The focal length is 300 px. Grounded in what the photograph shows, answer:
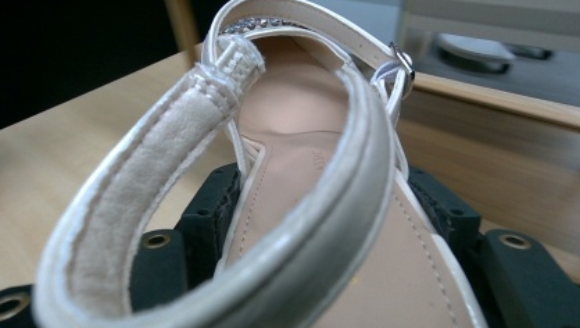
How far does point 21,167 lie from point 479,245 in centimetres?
42.6

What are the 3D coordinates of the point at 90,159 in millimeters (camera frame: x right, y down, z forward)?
(-220, -5, 331)

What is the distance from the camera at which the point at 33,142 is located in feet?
1.189

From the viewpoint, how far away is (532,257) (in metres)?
0.061

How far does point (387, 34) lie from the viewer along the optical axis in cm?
140.2

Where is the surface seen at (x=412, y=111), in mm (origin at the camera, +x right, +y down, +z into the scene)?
(147, -62, 359)

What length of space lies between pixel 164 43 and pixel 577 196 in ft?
3.401

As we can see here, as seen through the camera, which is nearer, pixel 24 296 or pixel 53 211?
pixel 24 296

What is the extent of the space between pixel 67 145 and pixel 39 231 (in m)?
0.132

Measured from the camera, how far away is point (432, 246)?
0.242 ft

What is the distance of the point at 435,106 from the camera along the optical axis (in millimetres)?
365

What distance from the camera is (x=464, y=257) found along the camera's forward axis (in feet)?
0.242

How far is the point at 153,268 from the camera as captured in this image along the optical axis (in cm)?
6.1

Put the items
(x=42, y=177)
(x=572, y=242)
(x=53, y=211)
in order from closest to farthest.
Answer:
(x=572, y=242), (x=53, y=211), (x=42, y=177)

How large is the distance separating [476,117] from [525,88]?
59.11 inches

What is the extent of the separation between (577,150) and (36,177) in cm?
55.1

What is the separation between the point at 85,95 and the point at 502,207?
0.540m

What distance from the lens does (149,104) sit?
1.359 ft

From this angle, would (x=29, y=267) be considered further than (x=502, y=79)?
No

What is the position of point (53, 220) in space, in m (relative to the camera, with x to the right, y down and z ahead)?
(-0.213, 0.051, 0.269)

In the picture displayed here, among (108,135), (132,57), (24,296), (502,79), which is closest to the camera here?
(24,296)

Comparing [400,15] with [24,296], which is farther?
[400,15]

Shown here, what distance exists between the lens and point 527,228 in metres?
0.232
